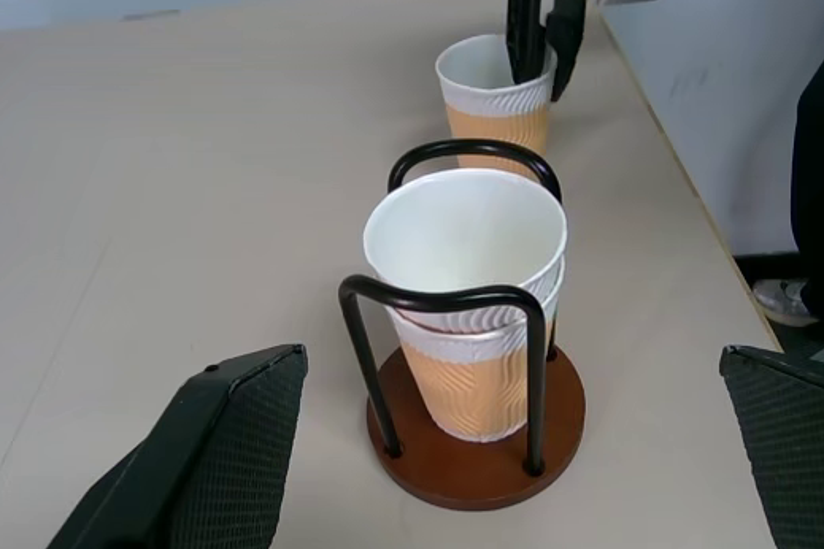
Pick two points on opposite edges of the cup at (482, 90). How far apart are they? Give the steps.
True size ~ 6.8 cm
Edges: (442, 86), (550, 98)
Apparent size = sqrt((550 - 442)**2 + (98 - 86)**2) = 109 px
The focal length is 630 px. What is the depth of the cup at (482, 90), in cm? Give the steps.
Distance = focal length * true size / apparent size = 630 * 6.8 / 109 = 39.3 cm
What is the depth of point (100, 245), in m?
0.409
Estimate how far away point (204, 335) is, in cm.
34.7
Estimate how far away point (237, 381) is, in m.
0.078
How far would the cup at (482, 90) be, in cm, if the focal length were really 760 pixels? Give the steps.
Distance = focal length * true size / apparent size = 760 * 6.8 / 109 = 47.4 cm
